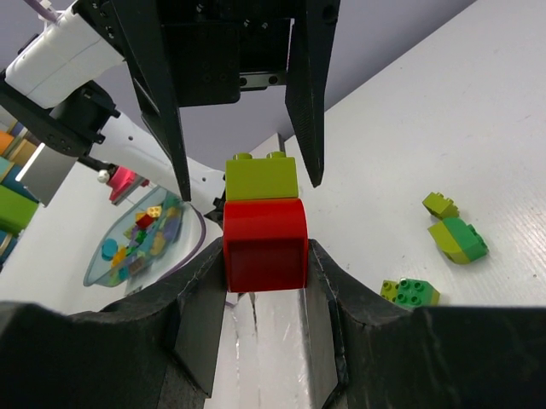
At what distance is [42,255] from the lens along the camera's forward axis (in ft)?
5.53

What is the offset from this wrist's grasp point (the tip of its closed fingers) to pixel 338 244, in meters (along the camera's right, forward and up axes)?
(0.097, 0.378, -0.046)

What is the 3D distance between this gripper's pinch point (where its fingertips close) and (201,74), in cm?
10.8

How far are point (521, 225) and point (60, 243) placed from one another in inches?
71.72

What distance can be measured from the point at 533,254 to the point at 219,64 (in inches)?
14.09

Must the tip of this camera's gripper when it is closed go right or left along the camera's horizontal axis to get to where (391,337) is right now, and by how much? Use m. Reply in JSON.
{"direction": "right", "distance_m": 0.019}

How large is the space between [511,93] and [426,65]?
0.18 meters

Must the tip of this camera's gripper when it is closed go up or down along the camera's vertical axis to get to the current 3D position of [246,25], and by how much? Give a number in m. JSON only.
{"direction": "up", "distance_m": 0.115}

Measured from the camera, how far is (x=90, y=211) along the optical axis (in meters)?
1.57

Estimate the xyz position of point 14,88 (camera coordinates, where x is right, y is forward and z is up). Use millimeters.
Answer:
(-301, 375, 130)

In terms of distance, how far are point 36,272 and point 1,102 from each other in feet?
5.11

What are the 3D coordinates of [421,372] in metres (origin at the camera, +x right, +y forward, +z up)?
(0.015, 0.034, -0.017)

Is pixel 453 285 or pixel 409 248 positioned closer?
pixel 453 285

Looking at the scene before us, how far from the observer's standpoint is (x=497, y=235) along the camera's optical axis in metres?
0.37

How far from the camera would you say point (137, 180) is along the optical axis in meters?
1.35

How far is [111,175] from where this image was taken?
137.2 cm

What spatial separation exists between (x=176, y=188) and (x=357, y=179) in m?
0.30

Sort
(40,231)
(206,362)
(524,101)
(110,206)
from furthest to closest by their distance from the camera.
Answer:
(40,231), (110,206), (524,101), (206,362)

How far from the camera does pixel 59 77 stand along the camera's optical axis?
0.36m

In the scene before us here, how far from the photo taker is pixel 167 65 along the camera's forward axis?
0.15 m

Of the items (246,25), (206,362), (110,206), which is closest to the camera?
(206,362)

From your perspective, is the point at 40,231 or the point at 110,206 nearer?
the point at 110,206

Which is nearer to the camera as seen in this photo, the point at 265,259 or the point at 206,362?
the point at 206,362

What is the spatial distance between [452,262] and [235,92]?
32.8 cm

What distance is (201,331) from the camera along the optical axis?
0.304ft

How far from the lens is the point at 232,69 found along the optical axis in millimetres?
192

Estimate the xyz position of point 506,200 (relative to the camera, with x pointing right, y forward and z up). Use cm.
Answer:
(26.4, 38.7, 0.3)
